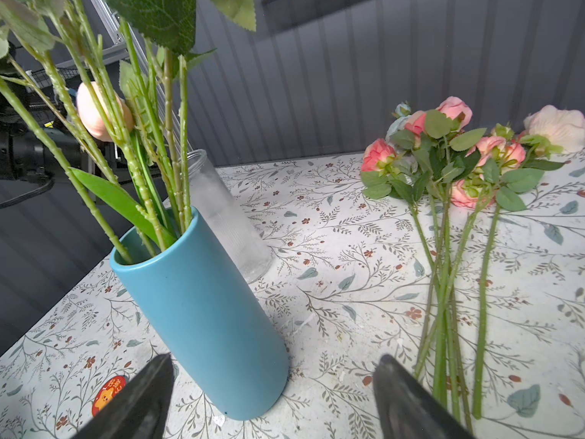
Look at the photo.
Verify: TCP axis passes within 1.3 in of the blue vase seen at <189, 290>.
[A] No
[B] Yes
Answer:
[A] No
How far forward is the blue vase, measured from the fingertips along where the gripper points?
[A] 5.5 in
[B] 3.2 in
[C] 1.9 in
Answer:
[B] 3.2 in
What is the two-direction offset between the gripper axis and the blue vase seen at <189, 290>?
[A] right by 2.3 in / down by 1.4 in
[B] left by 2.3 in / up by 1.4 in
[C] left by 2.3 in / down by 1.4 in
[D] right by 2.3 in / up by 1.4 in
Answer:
[C] left by 2.3 in / down by 1.4 in
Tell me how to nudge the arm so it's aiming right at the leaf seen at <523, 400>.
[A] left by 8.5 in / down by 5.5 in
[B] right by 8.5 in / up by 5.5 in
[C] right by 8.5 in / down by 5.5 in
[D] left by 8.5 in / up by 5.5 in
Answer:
[C] right by 8.5 in / down by 5.5 in
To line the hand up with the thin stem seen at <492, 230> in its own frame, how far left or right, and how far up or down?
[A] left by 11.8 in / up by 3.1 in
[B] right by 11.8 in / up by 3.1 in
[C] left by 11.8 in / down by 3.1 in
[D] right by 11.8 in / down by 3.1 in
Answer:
[D] right by 11.8 in / down by 3.1 in
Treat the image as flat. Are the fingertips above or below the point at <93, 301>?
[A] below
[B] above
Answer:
[A] below
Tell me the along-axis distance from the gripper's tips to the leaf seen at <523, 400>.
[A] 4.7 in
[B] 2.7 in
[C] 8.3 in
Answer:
[B] 2.7 in
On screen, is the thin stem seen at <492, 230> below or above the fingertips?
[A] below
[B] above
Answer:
[B] above
